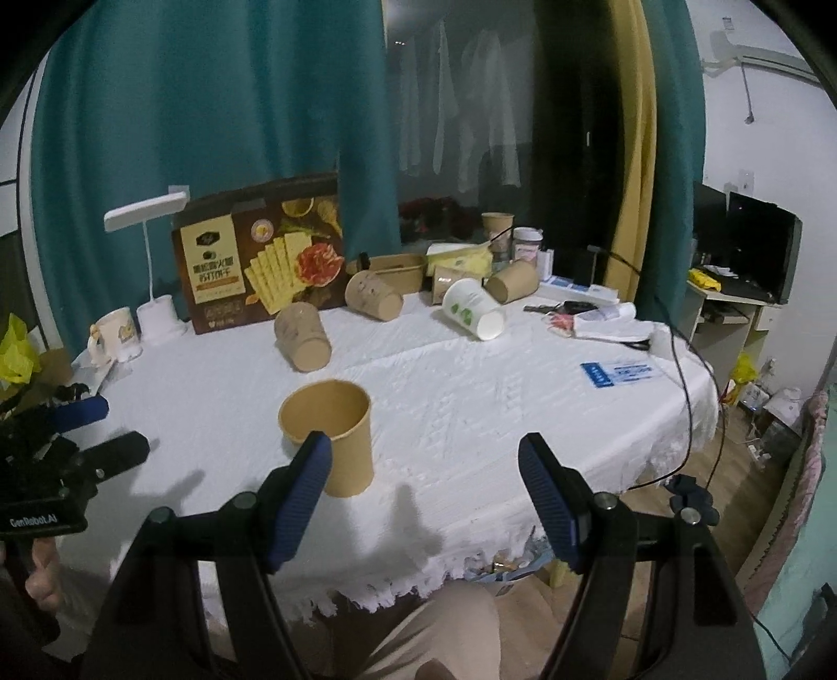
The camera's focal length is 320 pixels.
Making a two-panel strip of the white cup seen at (466, 301) and the plain brown paper cup seen at (297, 327) arranged as they are in the photo, which panel goes on the right, the plain brown paper cup seen at (297, 327) or the white cup seen at (466, 301)?
The white cup
A person facing toward the camera: which side of the plain brown paper cup seen at (297, 327) is the white cup seen at (466, 301) on for them, left or right?
Left
